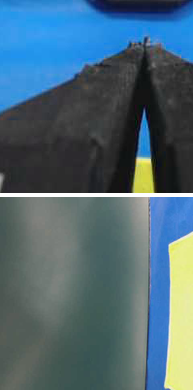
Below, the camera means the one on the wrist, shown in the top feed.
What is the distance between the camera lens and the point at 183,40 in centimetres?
65.9

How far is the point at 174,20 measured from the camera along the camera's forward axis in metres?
0.691

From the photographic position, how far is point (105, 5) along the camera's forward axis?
0.721 metres

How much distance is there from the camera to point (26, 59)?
63.6 centimetres

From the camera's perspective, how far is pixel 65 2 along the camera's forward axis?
28.77 inches

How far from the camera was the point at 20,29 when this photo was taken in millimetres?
685

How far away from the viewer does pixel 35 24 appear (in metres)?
0.692

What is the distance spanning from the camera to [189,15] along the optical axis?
70.0cm
